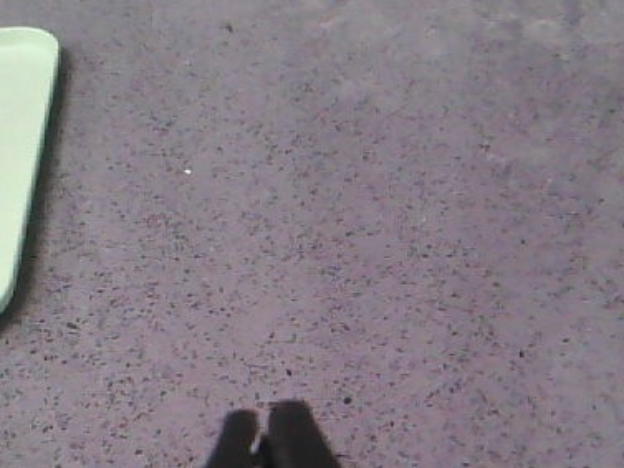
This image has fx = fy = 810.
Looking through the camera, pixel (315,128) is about 450mm away.
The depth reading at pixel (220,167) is 428mm.
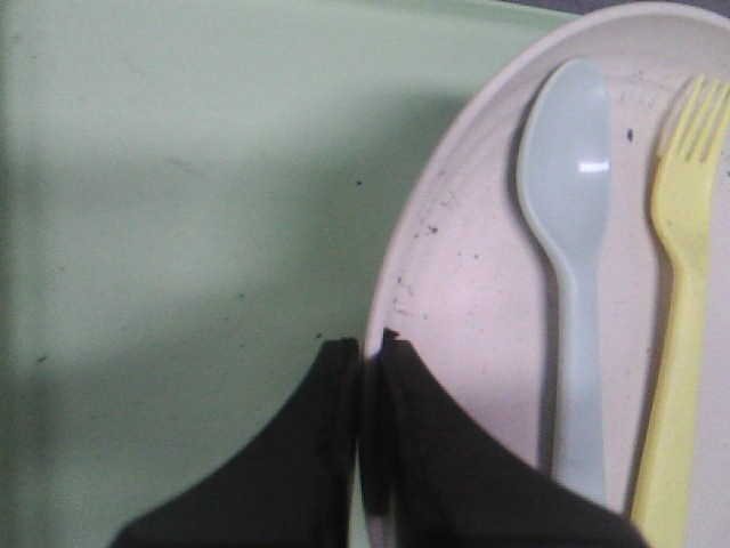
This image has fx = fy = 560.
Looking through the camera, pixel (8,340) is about 167mm away.
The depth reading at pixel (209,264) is 205mm.
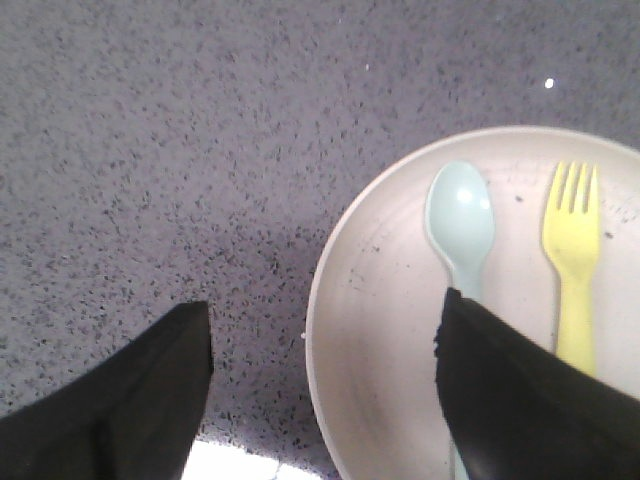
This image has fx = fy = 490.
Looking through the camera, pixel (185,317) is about 102mm away.
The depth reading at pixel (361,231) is 236mm.
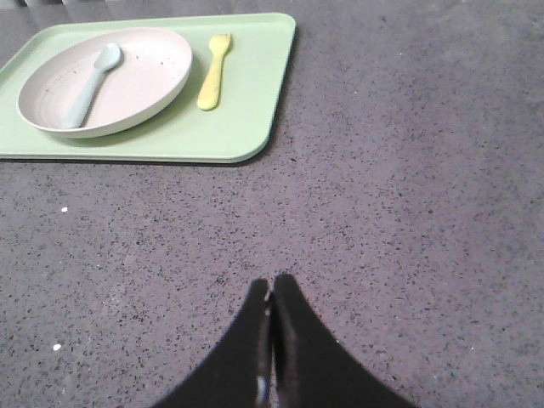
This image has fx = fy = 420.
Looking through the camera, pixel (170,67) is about 503mm away.
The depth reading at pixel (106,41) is 543mm.
